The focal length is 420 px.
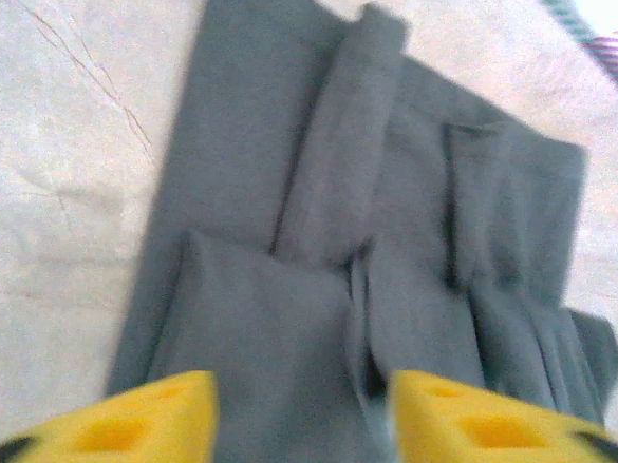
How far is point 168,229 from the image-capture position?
6.62 inches

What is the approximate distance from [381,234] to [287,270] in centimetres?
6.3

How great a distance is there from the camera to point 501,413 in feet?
0.232

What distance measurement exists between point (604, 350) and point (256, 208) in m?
0.253

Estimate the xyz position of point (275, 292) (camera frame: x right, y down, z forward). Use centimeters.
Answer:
(-1.4, 2.6, 17.6)

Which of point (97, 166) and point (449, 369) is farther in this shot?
point (449, 369)

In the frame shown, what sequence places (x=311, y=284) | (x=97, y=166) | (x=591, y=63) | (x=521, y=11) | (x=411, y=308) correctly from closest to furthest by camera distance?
(x=97, y=166), (x=311, y=284), (x=411, y=308), (x=521, y=11), (x=591, y=63)

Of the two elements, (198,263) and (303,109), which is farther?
(303,109)

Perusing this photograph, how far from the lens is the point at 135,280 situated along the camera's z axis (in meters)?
0.163

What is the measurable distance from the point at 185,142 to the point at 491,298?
19.0 centimetres

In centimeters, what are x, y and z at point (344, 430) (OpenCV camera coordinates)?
(1.6, 8.7, 18.0)

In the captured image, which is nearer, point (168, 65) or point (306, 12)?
point (168, 65)

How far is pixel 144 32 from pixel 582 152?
0.305 m

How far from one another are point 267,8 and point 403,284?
0.146 m

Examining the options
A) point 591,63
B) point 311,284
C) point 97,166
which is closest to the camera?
point 97,166

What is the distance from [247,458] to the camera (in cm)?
16.3

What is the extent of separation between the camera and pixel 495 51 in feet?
0.855

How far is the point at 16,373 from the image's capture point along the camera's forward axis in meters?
0.144

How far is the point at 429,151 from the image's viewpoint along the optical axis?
0.236 metres

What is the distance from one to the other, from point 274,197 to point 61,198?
0.280ft

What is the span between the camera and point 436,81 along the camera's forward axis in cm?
23.7

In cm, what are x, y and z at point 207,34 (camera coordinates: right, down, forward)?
(-4.3, -8.3, 17.3)

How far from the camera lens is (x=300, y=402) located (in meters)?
0.172
